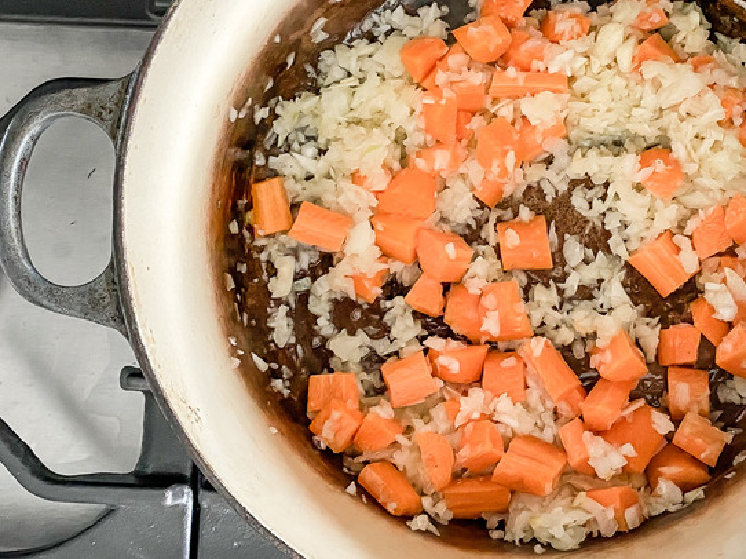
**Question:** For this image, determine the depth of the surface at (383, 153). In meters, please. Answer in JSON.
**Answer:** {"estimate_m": 0.438}

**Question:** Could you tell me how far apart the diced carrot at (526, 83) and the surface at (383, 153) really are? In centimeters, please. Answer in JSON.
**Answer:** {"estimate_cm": 5.7}

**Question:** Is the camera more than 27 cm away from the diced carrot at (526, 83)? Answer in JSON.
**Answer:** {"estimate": true}

